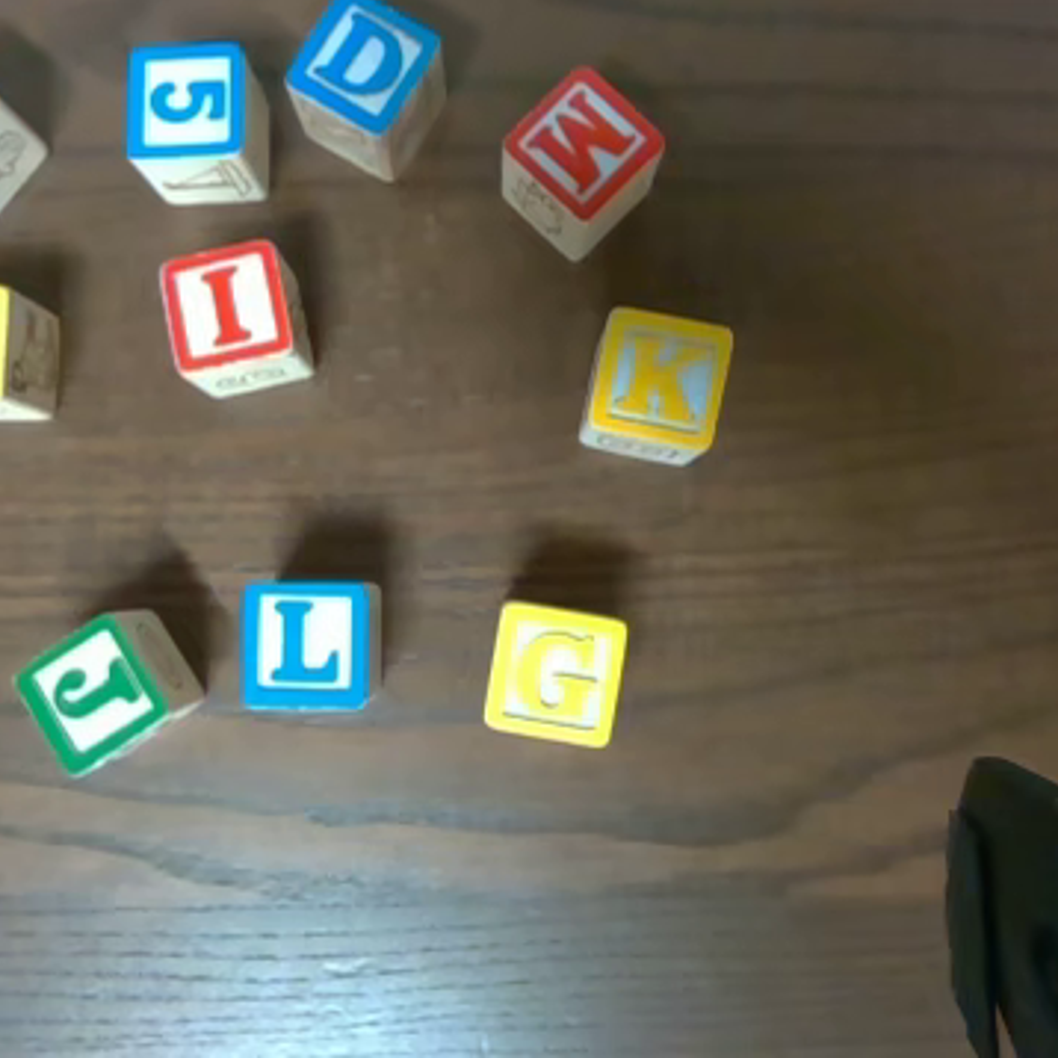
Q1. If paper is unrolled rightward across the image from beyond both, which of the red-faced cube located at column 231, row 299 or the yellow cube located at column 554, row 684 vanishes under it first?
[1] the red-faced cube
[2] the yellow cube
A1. 1

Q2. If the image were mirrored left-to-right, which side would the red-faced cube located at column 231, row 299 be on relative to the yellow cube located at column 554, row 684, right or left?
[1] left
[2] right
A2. 2

